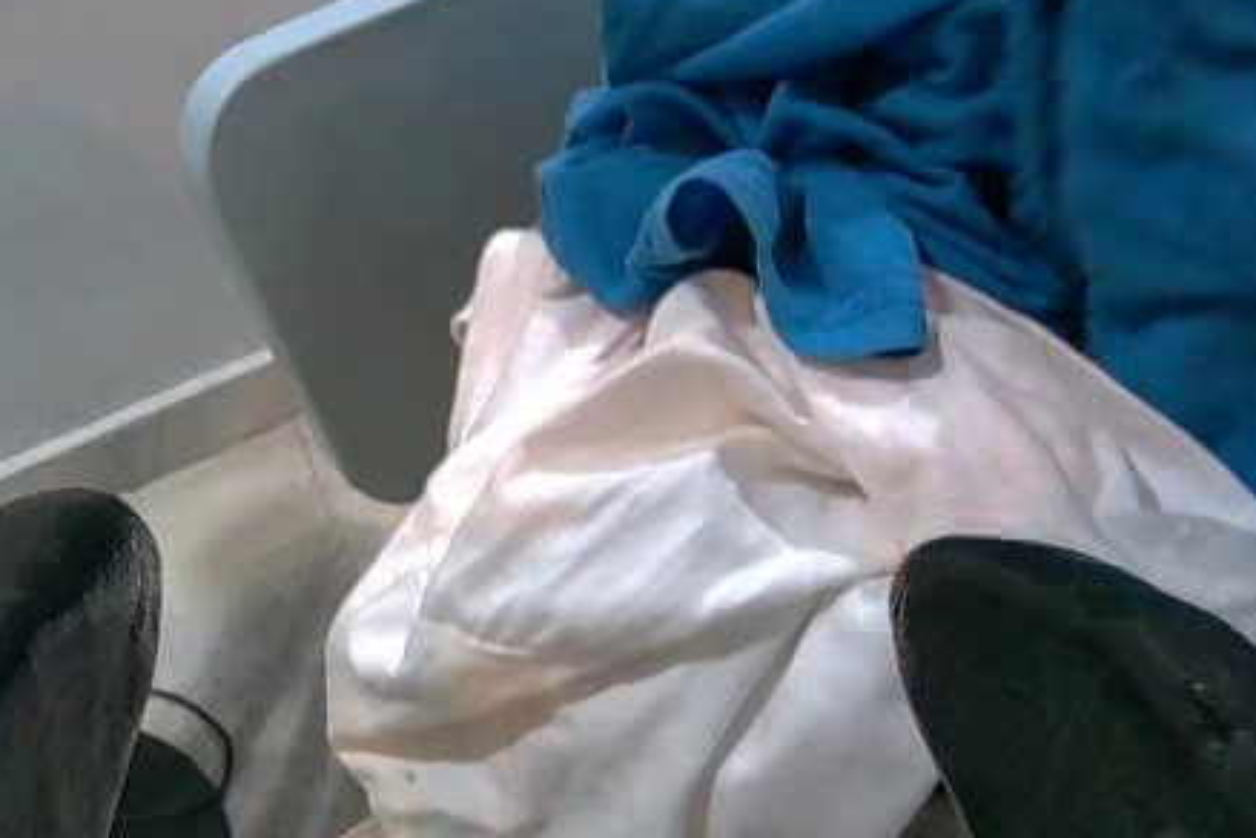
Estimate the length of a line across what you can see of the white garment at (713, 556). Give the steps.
Physical size ≈ 18.1 cm
Edges: (373, 806), (1030, 325)
Size in pixels = √((1030 − 373)² + (806 − 325)²) = 814 px
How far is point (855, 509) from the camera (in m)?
0.207
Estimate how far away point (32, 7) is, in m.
0.907
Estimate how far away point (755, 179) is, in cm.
21.9
